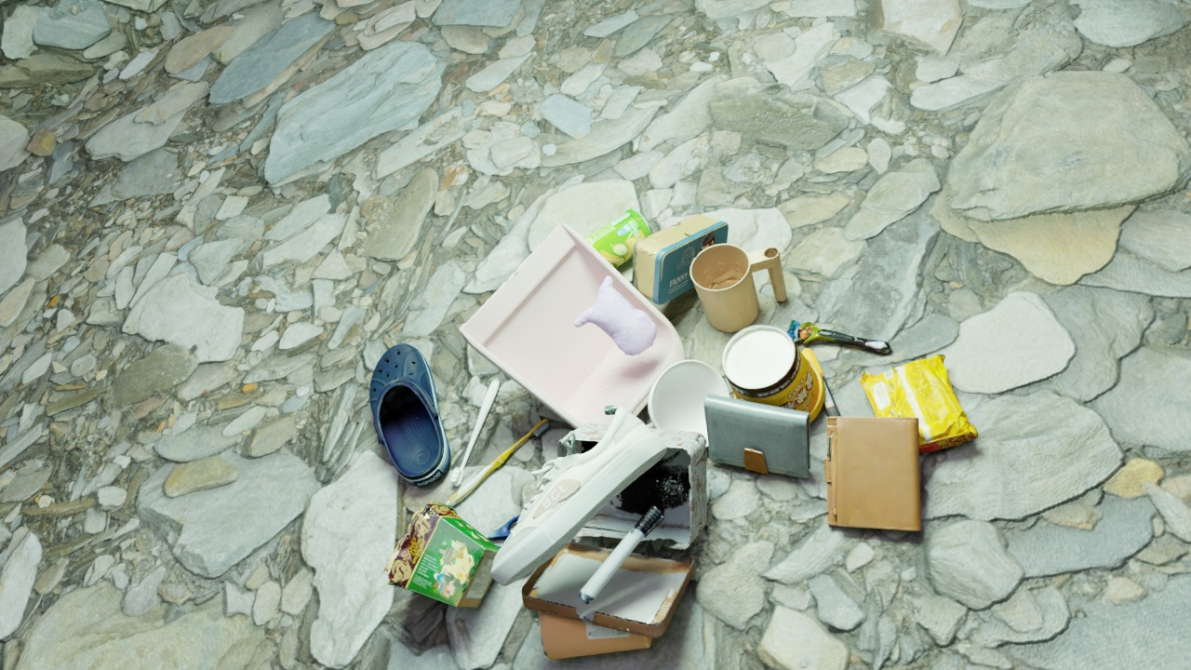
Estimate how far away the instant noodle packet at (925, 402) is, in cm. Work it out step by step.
Opposite edges: (899, 365), (937, 450)
Real span across the line of sight: about 11.5 cm
Span in pixels = sqrt((937 - 899)^2 + (450 - 365)^2) = 93 px
Focal length: about 850 px
Distance = focal length * real span / span in pixels = 850 * 11.5 / 93 = 105.1 cm
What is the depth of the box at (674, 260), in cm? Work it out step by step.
Opposite edges: (632, 281), (728, 226)
Real span across the line of sight: about 16.1 cm
Span in pixels = sqrt((728 - 632)^2 + (281 - 226)^2) = 111 px
Distance = focal length * real span / span in pixels = 850 * 16.1 / 111 = 123.3 cm
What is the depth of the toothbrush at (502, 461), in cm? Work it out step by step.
Opposite edges: (447, 506), (548, 419)
Real span across the line of sight: about 18.9 cm
Span in pixels = sqrt((548 - 447)^2 + (506 - 419)^2) = 133 px
Distance = focal length * real span / span in pixels = 850 * 18.9 / 133 = 120.8 cm
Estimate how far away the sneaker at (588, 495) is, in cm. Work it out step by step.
Opposite edges: (491, 574), (653, 428)
Real span across the line of sight: about 24.4 cm
Span in pixels = sqrt((653 - 491)^2 + (574 - 428)^2) = 218 px
Distance = focal length * real span / span in pixels = 850 * 24.4 / 218 = 95.1 cm
